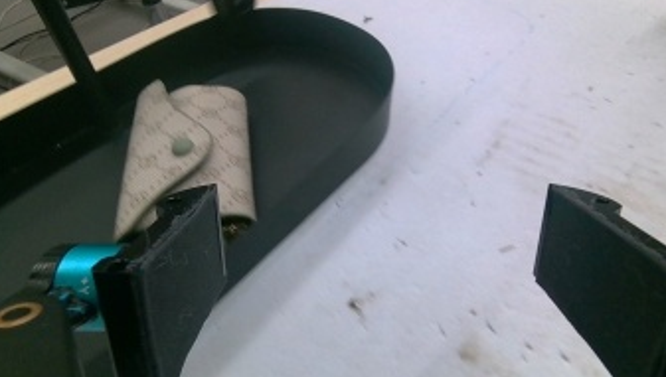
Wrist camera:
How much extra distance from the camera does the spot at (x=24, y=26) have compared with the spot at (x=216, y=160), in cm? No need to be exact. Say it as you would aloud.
One hundred forty-two centimetres.
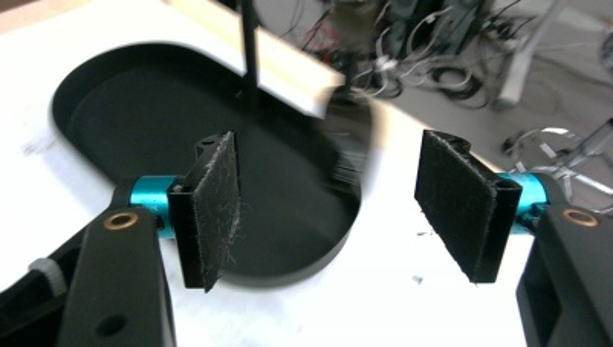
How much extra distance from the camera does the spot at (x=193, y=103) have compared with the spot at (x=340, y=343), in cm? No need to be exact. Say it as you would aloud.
Twelve centimetres.
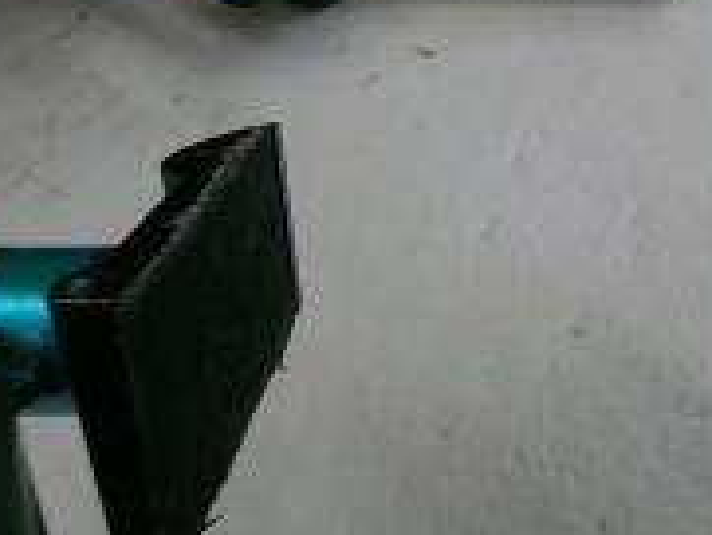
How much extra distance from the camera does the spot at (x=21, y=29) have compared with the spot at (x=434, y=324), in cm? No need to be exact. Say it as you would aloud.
Eight centimetres.
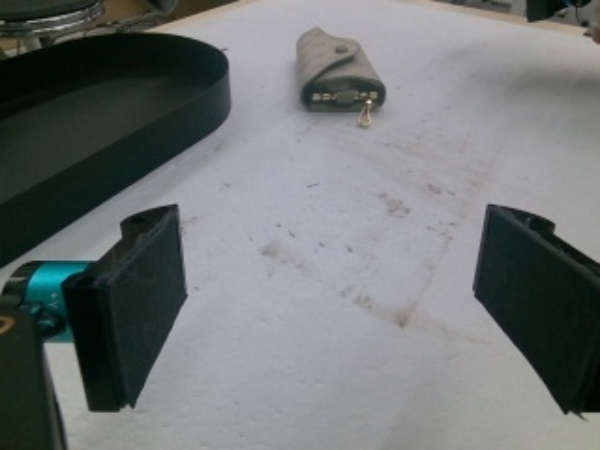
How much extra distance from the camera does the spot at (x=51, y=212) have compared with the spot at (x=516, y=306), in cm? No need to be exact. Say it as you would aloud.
Eleven centimetres.
